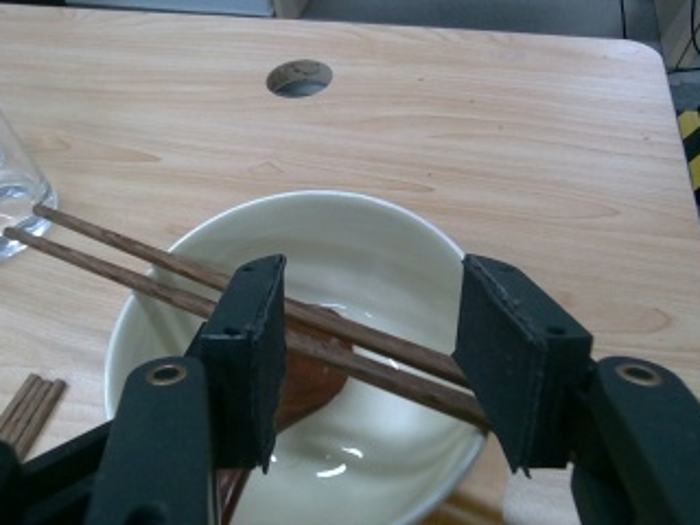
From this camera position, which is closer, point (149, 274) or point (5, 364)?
point (149, 274)

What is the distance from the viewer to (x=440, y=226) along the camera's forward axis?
10.14 inches

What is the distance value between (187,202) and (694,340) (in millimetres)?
266

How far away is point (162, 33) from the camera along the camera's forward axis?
40.6 centimetres

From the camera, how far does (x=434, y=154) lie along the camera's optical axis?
0.29 m

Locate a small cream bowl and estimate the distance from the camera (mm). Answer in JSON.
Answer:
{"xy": [386, 235], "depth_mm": 180}

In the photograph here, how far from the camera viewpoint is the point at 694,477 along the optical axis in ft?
0.17

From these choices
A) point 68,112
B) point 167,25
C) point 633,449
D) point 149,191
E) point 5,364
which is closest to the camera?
point 633,449

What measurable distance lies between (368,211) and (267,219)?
3.9 centimetres

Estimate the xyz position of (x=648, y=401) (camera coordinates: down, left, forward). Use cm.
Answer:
(1.8, -3.9, 6.3)

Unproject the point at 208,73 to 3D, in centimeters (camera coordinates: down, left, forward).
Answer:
(-14.7, 11.0, 36.4)

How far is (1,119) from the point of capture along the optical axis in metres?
0.24

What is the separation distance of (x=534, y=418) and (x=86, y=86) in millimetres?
408

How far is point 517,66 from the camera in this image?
342mm

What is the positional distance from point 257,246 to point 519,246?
137mm

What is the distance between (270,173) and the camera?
29.1 cm

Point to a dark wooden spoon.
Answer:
(302,388)

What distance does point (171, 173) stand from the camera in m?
0.30

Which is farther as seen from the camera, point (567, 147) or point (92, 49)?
point (92, 49)
